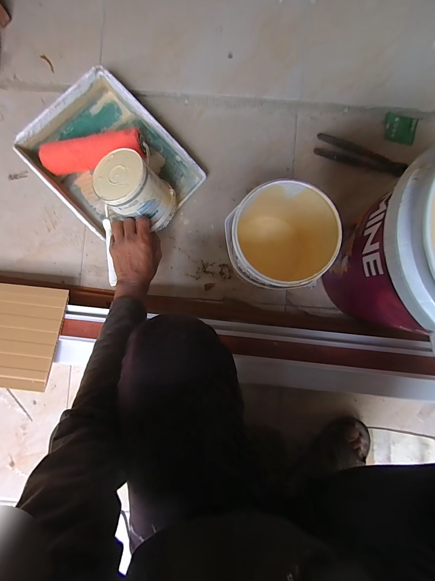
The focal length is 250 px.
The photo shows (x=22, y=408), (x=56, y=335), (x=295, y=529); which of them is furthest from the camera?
(x=22, y=408)

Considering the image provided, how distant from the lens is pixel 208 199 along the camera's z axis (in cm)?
61.0

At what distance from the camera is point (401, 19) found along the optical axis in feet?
1.973

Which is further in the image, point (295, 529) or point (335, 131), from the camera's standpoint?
point (335, 131)

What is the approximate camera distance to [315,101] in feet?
1.993

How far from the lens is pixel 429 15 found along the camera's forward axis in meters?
0.599

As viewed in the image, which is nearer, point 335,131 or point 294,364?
point 294,364

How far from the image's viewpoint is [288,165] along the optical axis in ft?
2.025

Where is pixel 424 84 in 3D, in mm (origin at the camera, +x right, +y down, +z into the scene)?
(494, -490, 602)

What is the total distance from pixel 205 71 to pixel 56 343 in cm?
72.0

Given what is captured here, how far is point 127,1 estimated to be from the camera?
626 millimetres

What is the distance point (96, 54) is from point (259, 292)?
2.302 feet

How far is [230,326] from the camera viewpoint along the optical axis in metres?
0.532

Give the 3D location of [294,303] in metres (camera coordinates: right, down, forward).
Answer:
(0.183, 0.032, 0.596)

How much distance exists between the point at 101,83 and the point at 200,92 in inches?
9.17

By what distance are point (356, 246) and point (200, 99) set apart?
52.1 cm

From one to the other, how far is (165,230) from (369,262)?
431 millimetres

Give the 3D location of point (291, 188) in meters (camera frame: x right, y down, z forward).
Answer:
(0.130, -0.178, 0.440)

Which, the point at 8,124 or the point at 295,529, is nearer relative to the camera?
the point at 295,529

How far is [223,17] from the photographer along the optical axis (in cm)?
62.5

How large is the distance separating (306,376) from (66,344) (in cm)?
53.0

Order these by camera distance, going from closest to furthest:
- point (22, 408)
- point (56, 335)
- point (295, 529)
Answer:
1. point (295, 529)
2. point (56, 335)
3. point (22, 408)

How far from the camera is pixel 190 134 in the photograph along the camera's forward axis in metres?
0.619
